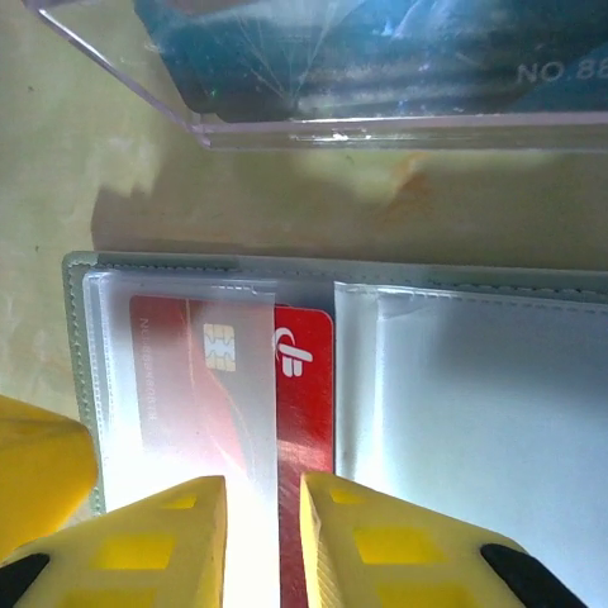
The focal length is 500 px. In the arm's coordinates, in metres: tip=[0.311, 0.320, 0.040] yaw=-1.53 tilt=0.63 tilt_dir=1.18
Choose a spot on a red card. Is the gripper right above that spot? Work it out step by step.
Red card: pixel (303, 380)
Where the gripper would land: (310, 456)
Offset right in the picture ≈ -0.001 m
Offset up in the picture ≈ 0.017 m
Picture right, in the arm's axes = (cos(yaw), sin(yaw)) = (cos(-1.53), sin(-1.53)) = (0.041, -0.999)
Picture up, in the arm's axes = (-sin(yaw), cos(yaw)) = (0.999, 0.041)
Move = offset right × picture right + offset up × picture up = -0.001 × (0.041, -0.999) + 0.017 × (0.999, 0.041) = (0.017, 0.002) m
Goal = tip + move = (0.311, 0.320) + (0.017, 0.002) = (0.328, 0.322) m
Length of the move = √(0.017² + 0.002²) = 0.017 m
Lined up (within 0.02 m)? 0.017 < 0.02, so yes
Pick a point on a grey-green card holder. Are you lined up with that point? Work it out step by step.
Grey-green card holder: pixel (504, 431)
Where the gripper would land: (310, 456)
Offset right in the picture ≈ 0.038 m
Offset up in the picture ≈ 0.012 m
Picture right, in the arm's axes = (cos(yaw), sin(yaw)) = (cos(-1.53), sin(-1.53)) = (0.041, -0.999)
Picture up, in the arm's axes = (-sin(yaw), cos(yaw)) = (0.999, 0.041)
Move = offset right × picture right + offset up × picture up = 0.038 × (0.041, -0.999) + 0.012 × (0.999, 0.041) = (0.014, -0.037) m
Goal = tip + move = (0.311, 0.320) + (0.014, -0.037) = (0.325, 0.283) m
Length of the move = √(0.014² + (-0.037)²) = 0.040 m
Lined up (within 0.02 m)? 0.040 ≥ 0.02, so no
